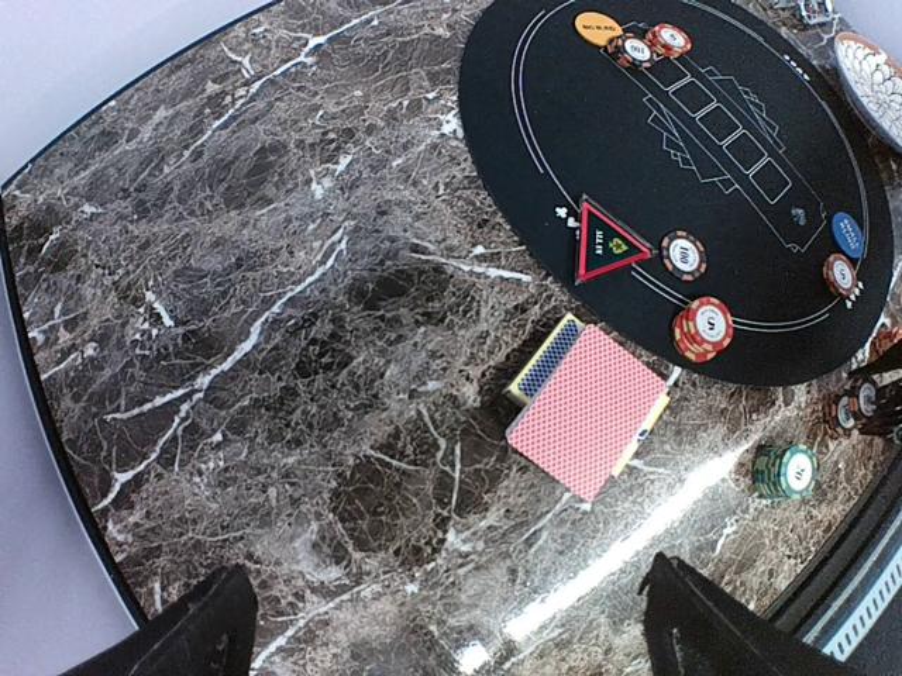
Question: For the fingertips to meet the red-edged triangular all-in marker seen at (612,247), what sideways, vertical and forward/back shift is required? Tell me briefly.
Answer: Roughly 12.1 cm right, 1.4 cm up and 26.5 cm forward.

Question: What's the distance from my viewpoint to the red-backed card deck seen at (578,428)? Tell me briefly.
Answer: About 27.2 cm from the camera.

Question: how far left or right do the fingers have to go to be in line with the red-backed card deck seen at (578,428)
Tell me briefly.
Answer: 7.8 cm right, roughly.

